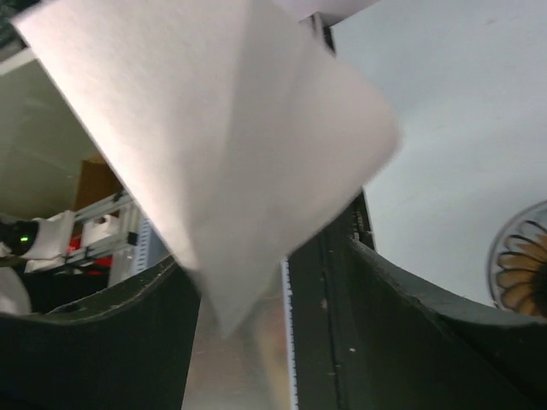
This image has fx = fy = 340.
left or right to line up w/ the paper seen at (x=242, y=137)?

left

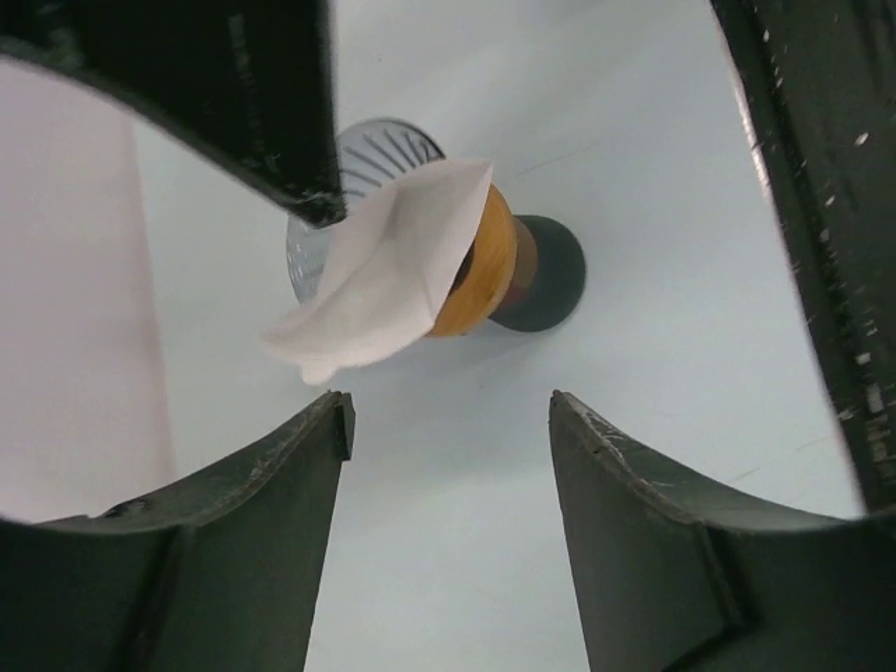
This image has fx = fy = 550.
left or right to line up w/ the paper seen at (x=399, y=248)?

left

